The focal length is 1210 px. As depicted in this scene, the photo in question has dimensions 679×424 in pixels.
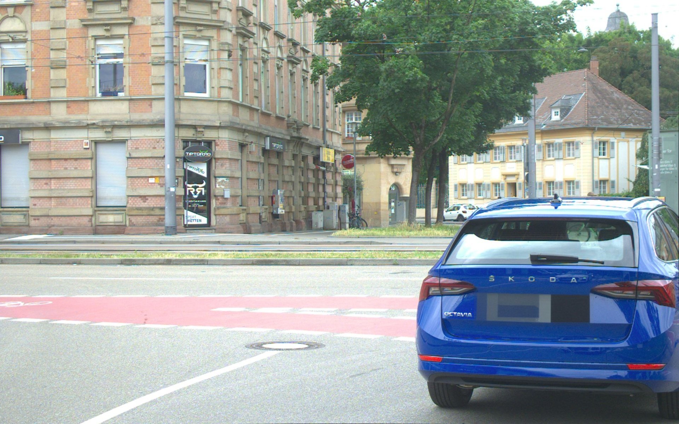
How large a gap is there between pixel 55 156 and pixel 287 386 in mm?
35899

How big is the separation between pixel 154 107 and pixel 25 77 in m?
7.14

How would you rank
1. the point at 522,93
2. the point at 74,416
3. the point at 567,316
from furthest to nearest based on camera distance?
1. the point at 522,93
2. the point at 74,416
3. the point at 567,316

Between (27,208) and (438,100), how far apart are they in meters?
15.6

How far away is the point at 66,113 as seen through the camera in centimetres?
4368

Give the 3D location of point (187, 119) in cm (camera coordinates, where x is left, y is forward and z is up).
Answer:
(530, 4282, 308)

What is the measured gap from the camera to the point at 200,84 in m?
48.8

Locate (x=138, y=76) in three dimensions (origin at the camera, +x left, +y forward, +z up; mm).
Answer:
(7084, 43171, 4659)

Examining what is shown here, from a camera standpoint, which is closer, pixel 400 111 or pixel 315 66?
pixel 400 111

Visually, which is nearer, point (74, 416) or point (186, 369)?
point (74, 416)

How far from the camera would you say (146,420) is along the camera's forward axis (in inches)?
318

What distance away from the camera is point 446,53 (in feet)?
143

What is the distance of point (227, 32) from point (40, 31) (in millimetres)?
6812

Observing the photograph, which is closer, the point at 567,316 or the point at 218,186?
the point at 567,316

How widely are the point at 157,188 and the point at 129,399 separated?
3451 cm

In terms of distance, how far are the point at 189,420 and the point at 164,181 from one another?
116ft

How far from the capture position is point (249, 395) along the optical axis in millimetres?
9182

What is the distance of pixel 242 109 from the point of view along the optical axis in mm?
44851

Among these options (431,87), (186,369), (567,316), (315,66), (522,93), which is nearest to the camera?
(567,316)

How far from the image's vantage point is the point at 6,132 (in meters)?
44.1

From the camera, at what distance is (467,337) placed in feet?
23.8

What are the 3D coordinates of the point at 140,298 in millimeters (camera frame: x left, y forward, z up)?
(2926, 18064, -1350)

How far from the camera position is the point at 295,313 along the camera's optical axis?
50.0 ft
